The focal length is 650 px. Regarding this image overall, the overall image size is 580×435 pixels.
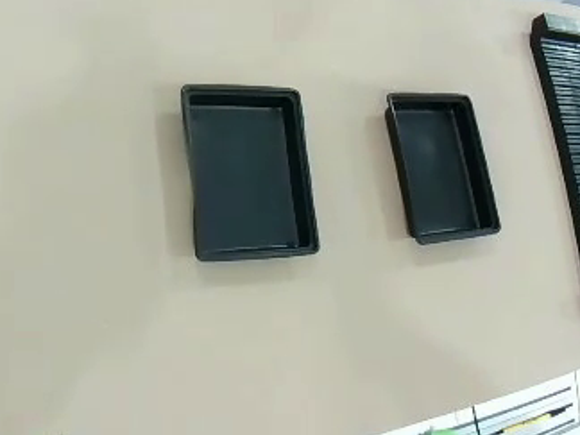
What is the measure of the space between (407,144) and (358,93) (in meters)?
0.089

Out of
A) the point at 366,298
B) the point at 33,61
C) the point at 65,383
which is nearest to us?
the point at 65,383

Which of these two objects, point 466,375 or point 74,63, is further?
point 466,375

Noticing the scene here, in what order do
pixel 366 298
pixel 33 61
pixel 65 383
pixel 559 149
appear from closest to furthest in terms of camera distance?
pixel 65 383 < pixel 33 61 < pixel 366 298 < pixel 559 149

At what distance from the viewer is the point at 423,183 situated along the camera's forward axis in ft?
2.658

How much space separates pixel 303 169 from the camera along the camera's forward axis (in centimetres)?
71.4

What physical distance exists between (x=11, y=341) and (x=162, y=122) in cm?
27.8

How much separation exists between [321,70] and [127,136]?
259mm

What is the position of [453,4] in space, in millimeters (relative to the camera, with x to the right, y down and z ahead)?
(246, -318, 908)

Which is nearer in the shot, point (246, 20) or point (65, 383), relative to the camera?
point (65, 383)

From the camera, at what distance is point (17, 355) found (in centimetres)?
57.0

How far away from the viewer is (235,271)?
68.2 cm

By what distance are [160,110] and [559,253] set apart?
0.603 metres

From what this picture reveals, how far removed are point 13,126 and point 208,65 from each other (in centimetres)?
23.0

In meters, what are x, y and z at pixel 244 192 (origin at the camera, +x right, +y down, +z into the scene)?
(-0.049, -0.028, 0.703)

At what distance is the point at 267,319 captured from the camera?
2.253 ft

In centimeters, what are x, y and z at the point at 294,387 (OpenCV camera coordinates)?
(0.6, 18.4, 68.4)

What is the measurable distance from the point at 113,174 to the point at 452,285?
0.436 meters

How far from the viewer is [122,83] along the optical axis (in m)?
0.670

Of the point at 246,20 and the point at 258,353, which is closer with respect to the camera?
the point at 258,353

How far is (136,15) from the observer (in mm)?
692

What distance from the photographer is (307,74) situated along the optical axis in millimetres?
771

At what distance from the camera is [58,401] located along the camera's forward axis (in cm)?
57.7
